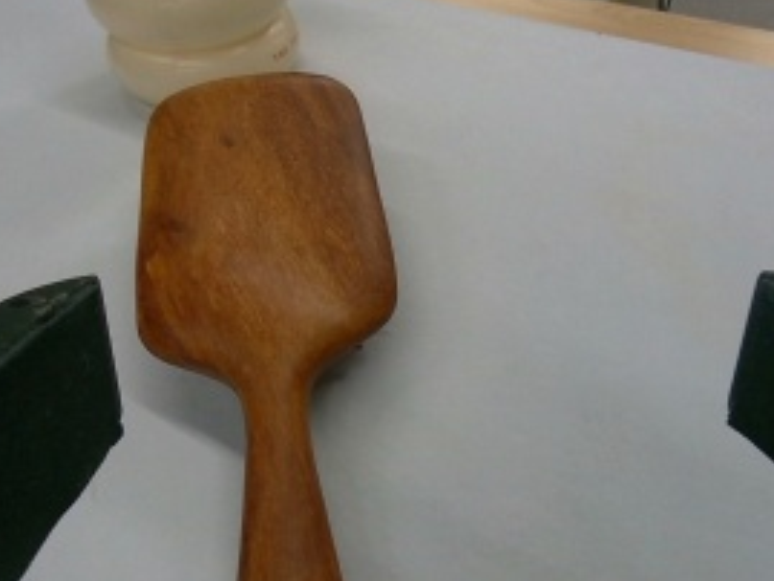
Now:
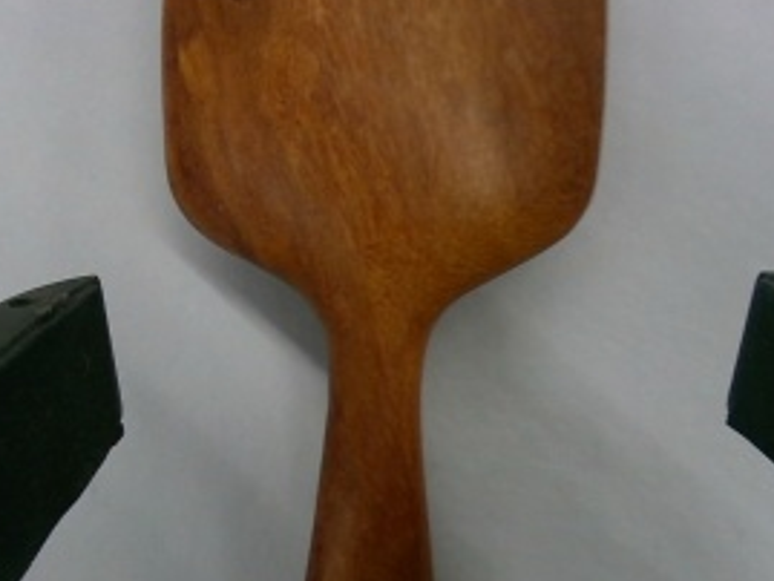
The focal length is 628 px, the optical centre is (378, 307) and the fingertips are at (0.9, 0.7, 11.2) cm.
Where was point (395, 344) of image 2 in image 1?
[284, 388]
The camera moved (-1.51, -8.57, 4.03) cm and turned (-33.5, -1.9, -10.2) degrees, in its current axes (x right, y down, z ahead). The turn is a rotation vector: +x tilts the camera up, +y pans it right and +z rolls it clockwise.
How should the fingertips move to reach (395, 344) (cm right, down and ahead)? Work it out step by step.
Same point in image 1: (284, 388)
Lens distortion: small
With the camera's turn undone = (284, 388) rotated by (33.5, 1.9, 10.2) degrees = (318, -18)
Disparity in y = -18 - 344 = -362 px
Pixels from centre = -18 - 307 = -325 px
Depth = (focal length * move down - pixels from centre * move ahead) / disparity = (628 * (-8.57) - (-325) * 4.03) / (-362) = (-5381.96 - (-1309.75)) / (-362) = -4072.21 / (-362) = 11.2 cm
Right of the camera = (x - centre x) * depth / focal length = (395 - 378) * 11.2 / 628 = 0.3 cm
Down from the camera = (y - centre y) * depth / focal length = (344 - 307) * 11.2 / 628 = 0.7 cm
Offset = (right, down, depth) - fingertips = (0.3, 0.7, 11.2) - (0.9, 0.7, 11.2) = (-0.6, 0.0, 0.0) cm
Between the fingers? yes
